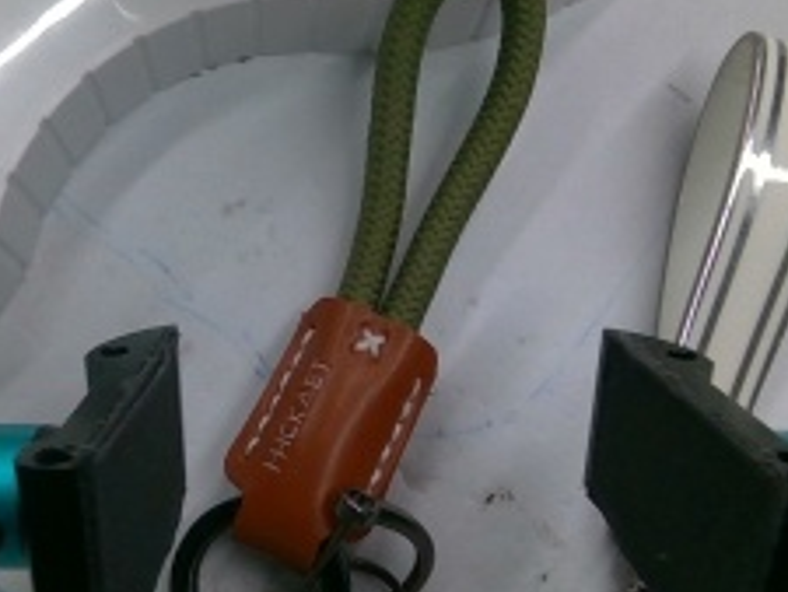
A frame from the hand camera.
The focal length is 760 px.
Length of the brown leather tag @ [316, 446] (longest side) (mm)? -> 38 mm.
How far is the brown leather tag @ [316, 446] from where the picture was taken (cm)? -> 10.9 cm.
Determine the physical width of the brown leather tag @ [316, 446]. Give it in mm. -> 22 mm.
